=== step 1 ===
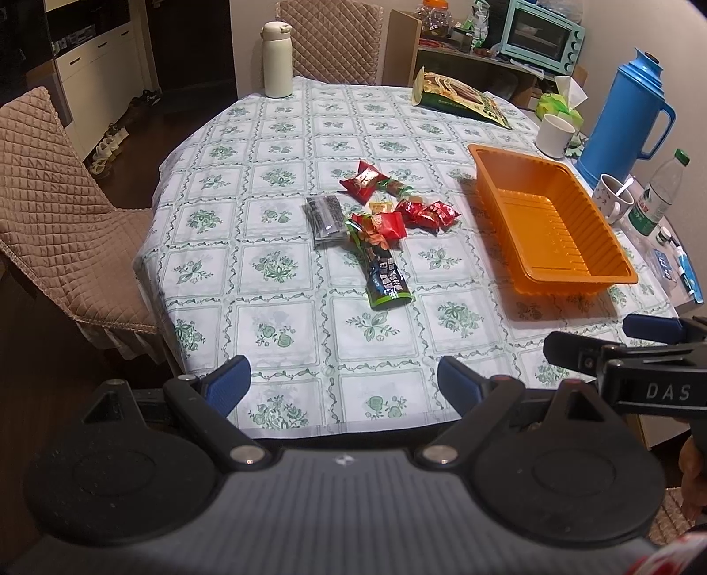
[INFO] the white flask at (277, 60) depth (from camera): 0.602 m
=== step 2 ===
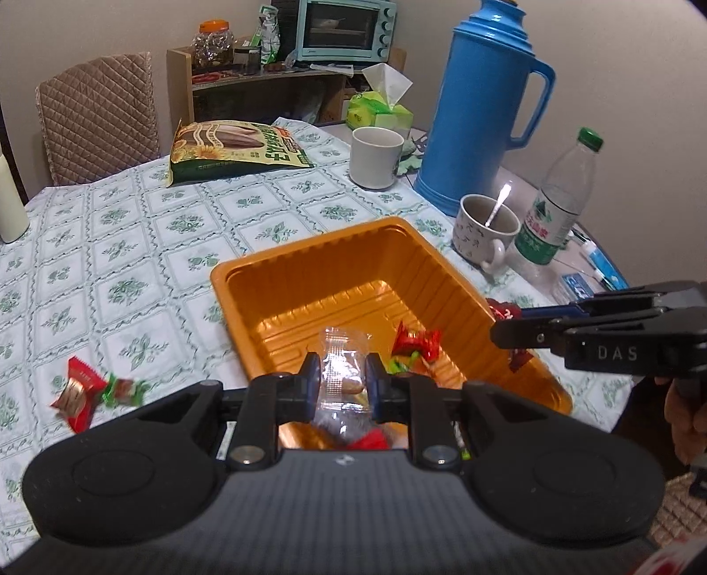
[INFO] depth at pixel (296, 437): 0.186 m
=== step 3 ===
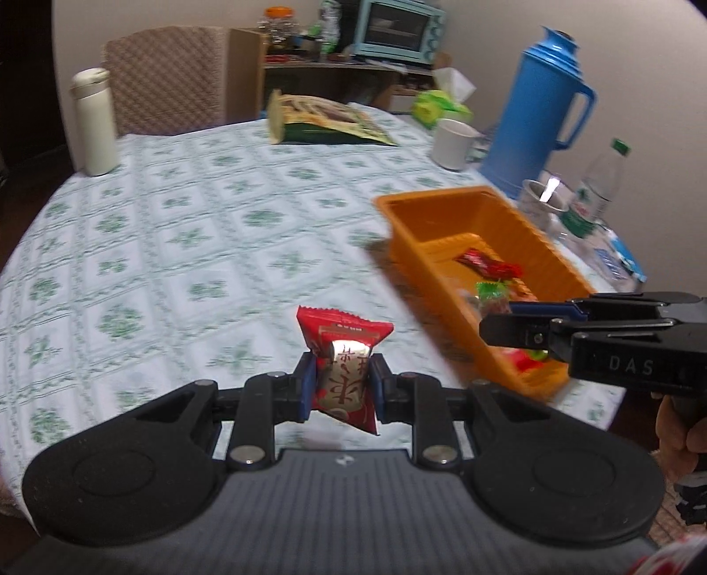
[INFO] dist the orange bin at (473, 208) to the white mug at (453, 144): 0.195 m
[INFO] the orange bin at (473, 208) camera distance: 0.437 m
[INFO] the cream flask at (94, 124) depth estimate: 0.370 m
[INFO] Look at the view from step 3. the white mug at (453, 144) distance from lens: 0.557 m
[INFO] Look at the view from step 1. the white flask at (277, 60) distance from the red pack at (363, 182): 0.421 m
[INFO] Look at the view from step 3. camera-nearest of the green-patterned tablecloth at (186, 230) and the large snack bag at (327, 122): the green-patterned tablecloth
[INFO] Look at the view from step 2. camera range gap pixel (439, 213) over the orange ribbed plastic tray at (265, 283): 0.187 m
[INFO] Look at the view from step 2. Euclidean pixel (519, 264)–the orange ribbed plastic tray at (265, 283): 0.329 m
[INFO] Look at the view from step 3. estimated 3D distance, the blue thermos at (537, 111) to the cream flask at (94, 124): 0.755 m
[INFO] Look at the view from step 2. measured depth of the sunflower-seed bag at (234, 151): 0.497 m
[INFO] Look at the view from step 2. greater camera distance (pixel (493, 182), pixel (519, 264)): pixel (493, 182)
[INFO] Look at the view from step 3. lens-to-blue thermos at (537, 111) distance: 0.459 m
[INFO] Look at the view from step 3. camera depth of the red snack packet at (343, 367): 0.139 m
